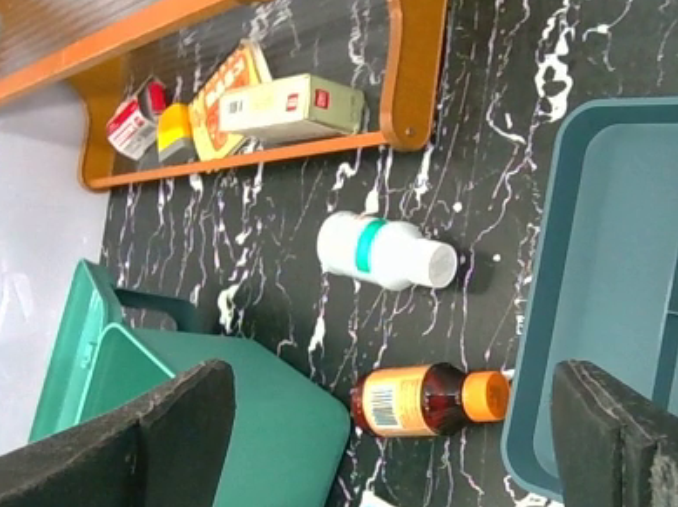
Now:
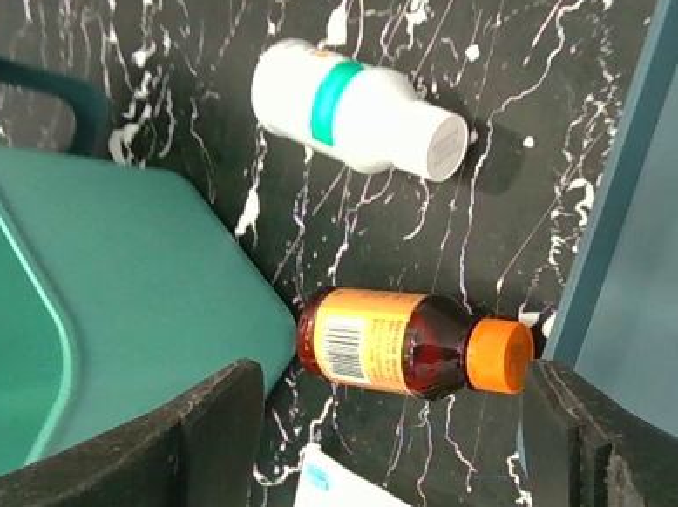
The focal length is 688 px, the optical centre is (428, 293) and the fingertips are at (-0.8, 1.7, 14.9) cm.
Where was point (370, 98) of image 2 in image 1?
[391, 239]
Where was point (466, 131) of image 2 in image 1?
[455, 255]
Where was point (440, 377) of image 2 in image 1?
[448, 416]
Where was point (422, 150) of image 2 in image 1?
[425, 267]
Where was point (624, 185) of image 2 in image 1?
[552, 274]
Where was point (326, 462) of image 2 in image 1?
[378, 502]
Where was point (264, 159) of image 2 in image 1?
[327, 294]
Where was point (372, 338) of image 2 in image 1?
[400, 394]
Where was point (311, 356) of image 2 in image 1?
[361, 414]
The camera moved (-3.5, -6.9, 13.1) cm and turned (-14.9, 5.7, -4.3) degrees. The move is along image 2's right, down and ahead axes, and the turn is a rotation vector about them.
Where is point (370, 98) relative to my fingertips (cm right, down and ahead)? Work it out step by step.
In image 1: (391, 239)
Lens distortion: small
Without the rotation = (391, 239) rotated by (14.9, -5.7, 4.3) degrees = (329, 44)
Shift in y = 44 - 98 = -54 px
Pixels from centre = 44 - 293 = -249 px
Depth = (focal length * move down - pixels from centre * move ahead) / shift = (688 * (-6.9) - (-249) * 13.1) / (-54) = (-4747.2 - (-3261.9)) / (-54) = -1485.3 / (-54) = 27.5 cm
Right of the camera = (x - centre x) * depth / focal length = (370 - 428) * 27.5 / 688 = -2.3 cm
Down from the camera = (y - centre y) * depth / focal length = (98 - 293) * 27.5 / 688 = -7.8 cm
From the fingertips = (right, down, depth) - fingertips = (-2.3, -7.8, 27.5) - (-0.8, 1.7, 14.9) = (-1.5, -9.5, 12.6) cm
Would the fingertips close on that exact spot? no
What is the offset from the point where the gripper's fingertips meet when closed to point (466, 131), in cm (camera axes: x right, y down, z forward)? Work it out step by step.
In image 1: (455, 255)
Lens distortion: small
Without the rotation = (455, 255) rotated by (14.9, -5.7, 4.3) degrees = (396, 68)
Shift in x = 396 - 466 = -70 px
Pixels from centre = 396 - 428 = -32 px
Depth = (focal length * move right - pixels from centre * move ahead) / shift = (688 * (-3.5) - (-32) * 13.1) / (-70) = (-2408 - (-419.2)) / (-70) = -1988.8 / (-70) = 28.4 cm
Right of the camera = (x - centre x) * depth / focal length = (466 - 428) * 28.4 / 688 = 1.6 cm
Down from the camera = (y - centre y) * depth / focal length = (131 - 293) * 28.4 / 688 = -6.7 cm
From the fingertips = (right, down, depth) - fingertips = (1.6, -6.7, 28.4) - (-0.8, 1.7, 14.9) = (2.4, -8.4, 13.5) cm
Would the fingertips close on that exact spot? no
